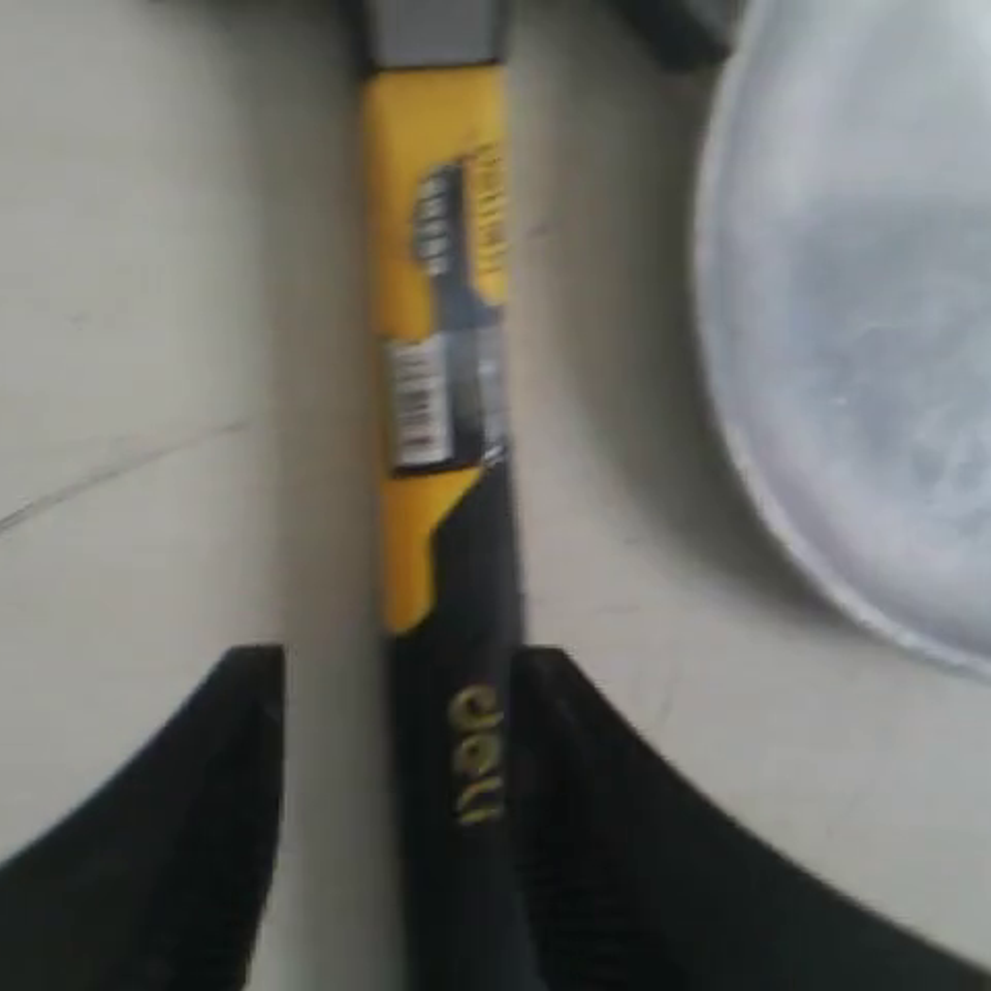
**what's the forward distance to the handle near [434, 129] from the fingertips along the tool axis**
3.6 in.

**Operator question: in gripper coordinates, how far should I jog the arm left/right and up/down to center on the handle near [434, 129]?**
0.2 in right, 2.4 in up.

